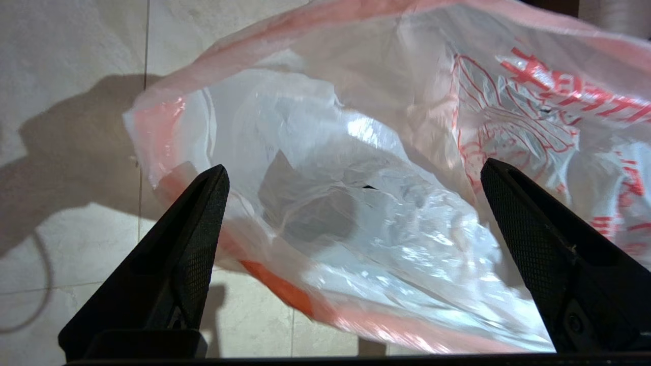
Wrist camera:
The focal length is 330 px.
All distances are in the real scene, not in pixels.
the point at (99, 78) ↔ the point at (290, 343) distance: 61.6 centimeters
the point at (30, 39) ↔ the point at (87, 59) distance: 6.5 centimeters
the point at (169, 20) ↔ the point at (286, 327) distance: 63.5 centimeters
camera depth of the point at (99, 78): 51.7 centimeters
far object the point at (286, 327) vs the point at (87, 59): the point at (286, 327)
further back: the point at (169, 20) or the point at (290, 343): the point at (290, 343)
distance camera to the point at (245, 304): 65.4 centimeters
